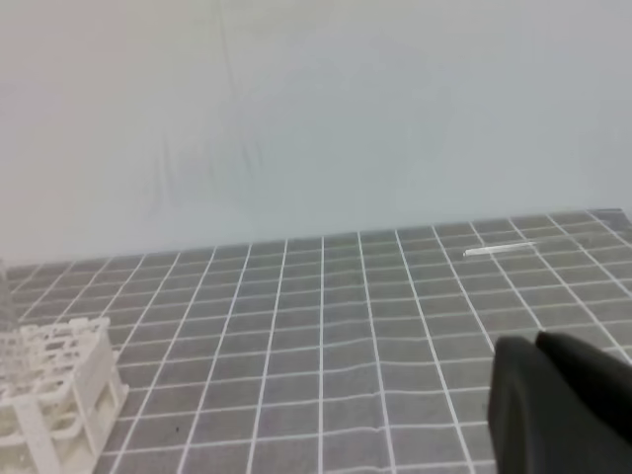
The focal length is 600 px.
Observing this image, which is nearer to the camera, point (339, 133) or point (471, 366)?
point (471, 366)

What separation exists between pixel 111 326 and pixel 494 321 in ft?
1.23

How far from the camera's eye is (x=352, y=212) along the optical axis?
2.566 ft

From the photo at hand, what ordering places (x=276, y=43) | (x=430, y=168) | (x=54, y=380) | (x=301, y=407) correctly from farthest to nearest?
(x=430, y=168)
(x=276, y=43)
(x=301, y=407)
(x=54, y=380)

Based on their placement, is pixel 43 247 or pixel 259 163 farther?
pixel 43 247

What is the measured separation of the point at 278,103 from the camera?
739 mm

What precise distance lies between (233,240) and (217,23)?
27.0 centimetres

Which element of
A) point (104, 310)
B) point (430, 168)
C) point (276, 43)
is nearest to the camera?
point (104, 310)

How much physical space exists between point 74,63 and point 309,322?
44.3 centimetres

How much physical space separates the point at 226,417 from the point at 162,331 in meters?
0.17

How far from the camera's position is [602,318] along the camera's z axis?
51.8 cm

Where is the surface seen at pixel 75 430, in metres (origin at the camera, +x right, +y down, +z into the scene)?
(-0.150, 0.115, 0.395)

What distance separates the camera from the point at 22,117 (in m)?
0.76

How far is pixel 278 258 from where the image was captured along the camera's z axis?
0.73 meters

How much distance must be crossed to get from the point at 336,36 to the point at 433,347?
0.39m

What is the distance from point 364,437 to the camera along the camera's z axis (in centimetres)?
40.9

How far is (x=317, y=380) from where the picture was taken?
1.569 ft

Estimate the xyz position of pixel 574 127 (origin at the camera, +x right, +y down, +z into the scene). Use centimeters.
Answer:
(32.4, -15.2, 73.2)

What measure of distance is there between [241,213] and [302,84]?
7.30 inches

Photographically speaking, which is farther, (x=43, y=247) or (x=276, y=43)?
(x=43, y=247)

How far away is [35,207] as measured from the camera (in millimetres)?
805

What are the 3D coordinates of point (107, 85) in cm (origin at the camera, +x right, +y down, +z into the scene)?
(-24.4, -20.6, 74.4)

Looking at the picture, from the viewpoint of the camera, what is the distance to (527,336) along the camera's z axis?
0.50 m
